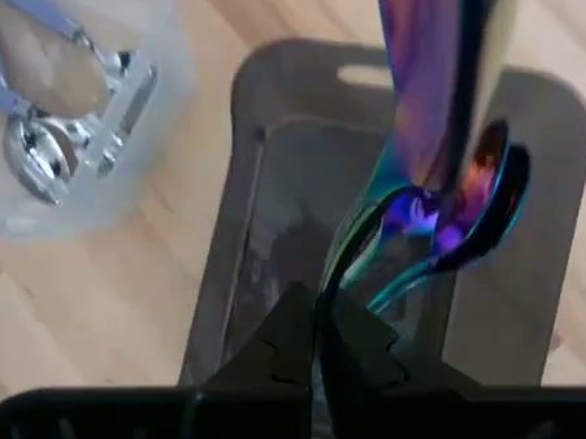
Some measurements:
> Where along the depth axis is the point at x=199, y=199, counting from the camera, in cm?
25.6
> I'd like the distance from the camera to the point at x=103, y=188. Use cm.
25.9
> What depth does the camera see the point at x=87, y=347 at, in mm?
253
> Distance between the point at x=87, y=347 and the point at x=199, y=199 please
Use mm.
115
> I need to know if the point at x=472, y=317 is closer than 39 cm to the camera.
yes
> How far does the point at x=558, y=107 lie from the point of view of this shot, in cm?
25.2
